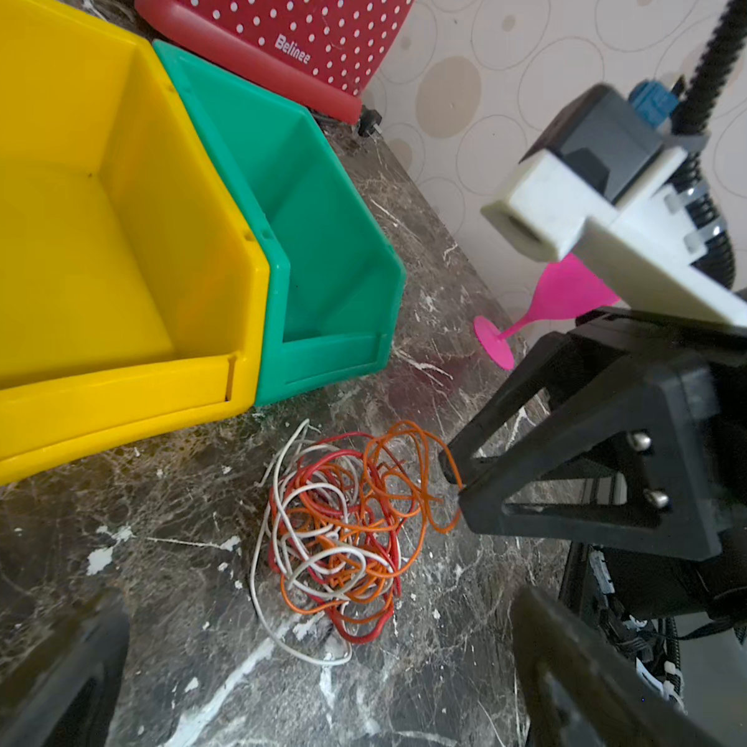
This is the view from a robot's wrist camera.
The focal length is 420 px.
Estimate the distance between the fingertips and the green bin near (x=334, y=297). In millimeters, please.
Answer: Around 234 millimeters to the green bin near (x=334, y=297).
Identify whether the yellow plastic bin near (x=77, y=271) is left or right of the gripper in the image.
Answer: Looks like left.
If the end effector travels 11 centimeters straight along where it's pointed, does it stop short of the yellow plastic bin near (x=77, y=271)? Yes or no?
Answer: Yes
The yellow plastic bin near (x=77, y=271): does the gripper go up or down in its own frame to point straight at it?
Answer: The gripper should go up.
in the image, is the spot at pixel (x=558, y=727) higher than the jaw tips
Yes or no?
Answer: No.
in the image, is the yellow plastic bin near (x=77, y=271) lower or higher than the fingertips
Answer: The yellow plastic bin near (x=77, y=271) is higher in the image.
